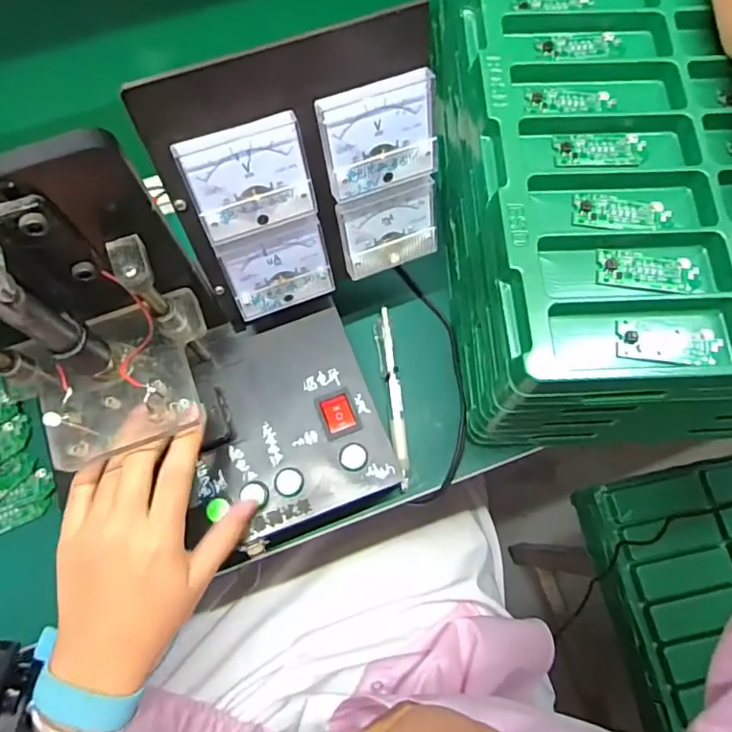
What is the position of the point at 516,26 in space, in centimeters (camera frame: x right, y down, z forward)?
(10.4, -23.5, 37.3)

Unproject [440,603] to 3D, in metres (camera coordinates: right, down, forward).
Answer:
(0.078, 0.249, 0.564)

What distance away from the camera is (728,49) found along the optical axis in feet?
1.138

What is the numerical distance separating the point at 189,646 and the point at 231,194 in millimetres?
472

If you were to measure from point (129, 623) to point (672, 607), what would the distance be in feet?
1.782

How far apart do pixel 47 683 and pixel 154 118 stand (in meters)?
0.300

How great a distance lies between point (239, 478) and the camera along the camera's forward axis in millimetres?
354

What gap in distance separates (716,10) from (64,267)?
42.5cm

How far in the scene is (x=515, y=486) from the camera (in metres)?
1.089

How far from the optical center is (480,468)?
1.336 ft

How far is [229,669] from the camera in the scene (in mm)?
550

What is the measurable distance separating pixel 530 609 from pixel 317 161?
0.985 m

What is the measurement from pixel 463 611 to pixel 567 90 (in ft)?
1.582

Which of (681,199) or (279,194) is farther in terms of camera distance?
(681,199)

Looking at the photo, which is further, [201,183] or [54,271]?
[201,183]

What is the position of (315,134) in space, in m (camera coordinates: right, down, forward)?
(-0.027, -0.124, 0.289)

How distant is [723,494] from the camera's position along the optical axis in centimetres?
60.9

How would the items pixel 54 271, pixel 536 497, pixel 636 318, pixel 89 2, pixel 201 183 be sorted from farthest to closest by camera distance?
pixel 536 497 → pixel 89 2 → pixel 636 318 → pixel 201 183 → pixel 54 271

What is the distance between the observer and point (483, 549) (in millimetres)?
603

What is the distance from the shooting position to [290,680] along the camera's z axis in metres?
0.523

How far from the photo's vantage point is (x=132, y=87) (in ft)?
0.798

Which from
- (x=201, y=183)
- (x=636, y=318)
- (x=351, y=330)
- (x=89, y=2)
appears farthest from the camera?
(x=89, y=2)

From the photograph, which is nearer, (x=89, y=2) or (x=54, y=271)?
(x=54, y=271)
